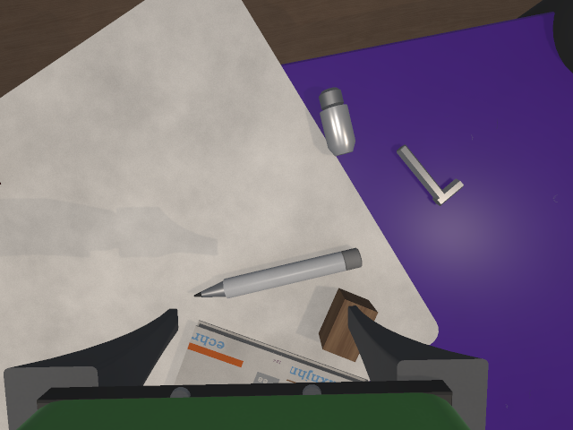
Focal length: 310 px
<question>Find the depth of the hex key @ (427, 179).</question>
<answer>About 0.239 meters.</answer>
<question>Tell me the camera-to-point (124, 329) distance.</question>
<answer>About 0.254 meters.</answer>
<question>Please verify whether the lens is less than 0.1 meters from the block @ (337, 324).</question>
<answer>No.</answer>
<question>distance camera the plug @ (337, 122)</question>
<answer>About 0.220 meters.</answer>
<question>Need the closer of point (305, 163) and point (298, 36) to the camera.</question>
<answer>Point (305, 163).</answer>
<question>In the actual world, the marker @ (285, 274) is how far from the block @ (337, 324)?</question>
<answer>About 0.054 meters.</answer>
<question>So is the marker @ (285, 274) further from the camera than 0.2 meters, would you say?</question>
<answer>Yes.</answer>
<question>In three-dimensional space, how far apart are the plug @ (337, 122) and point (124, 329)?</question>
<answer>About 0.235 meters.</answer>
